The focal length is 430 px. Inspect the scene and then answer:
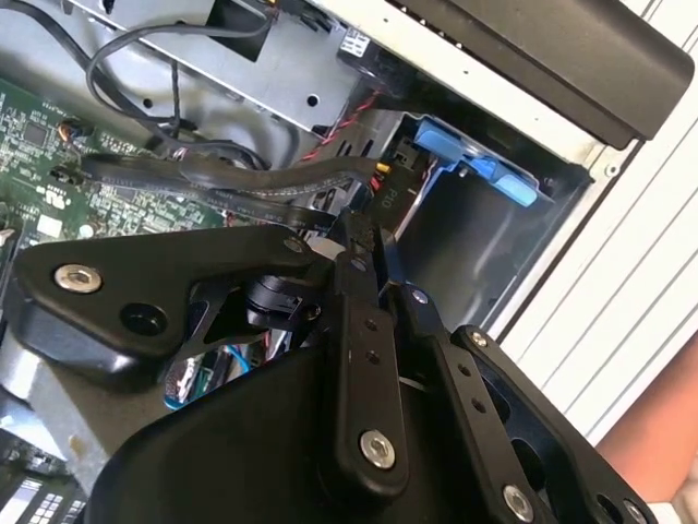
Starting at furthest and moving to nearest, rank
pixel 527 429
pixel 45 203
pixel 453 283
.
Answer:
pixel 45 203 > pixel 453 283 > pixel 527 429

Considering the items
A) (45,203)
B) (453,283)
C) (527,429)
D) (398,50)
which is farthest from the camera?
(45,203)

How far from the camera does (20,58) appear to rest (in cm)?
25.3

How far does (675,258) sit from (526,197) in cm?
29.7

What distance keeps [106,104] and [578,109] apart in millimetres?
245

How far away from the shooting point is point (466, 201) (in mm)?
233

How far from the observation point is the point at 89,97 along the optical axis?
0.862 ft

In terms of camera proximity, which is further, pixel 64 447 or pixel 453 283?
pixel 453 283

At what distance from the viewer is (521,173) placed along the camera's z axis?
6.07 inches

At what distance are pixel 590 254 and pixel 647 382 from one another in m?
0.162

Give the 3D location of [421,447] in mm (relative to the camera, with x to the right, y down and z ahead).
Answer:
(13, 33, 77)

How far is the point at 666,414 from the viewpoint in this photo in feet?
1.605

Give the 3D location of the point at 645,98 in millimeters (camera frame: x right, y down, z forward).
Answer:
(94, -51, 135)

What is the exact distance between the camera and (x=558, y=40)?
5.00 inches

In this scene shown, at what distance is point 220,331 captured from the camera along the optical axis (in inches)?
3.95

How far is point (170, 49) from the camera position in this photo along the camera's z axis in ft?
0.585

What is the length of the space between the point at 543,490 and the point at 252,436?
62mm

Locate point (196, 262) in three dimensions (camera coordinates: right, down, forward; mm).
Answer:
(-31, 0, 89)

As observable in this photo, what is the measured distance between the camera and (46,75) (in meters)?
0.257

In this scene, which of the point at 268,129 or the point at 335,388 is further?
the point at 268,129

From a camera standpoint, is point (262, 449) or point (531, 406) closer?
point (262, 449)

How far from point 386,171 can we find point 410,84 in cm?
3.2
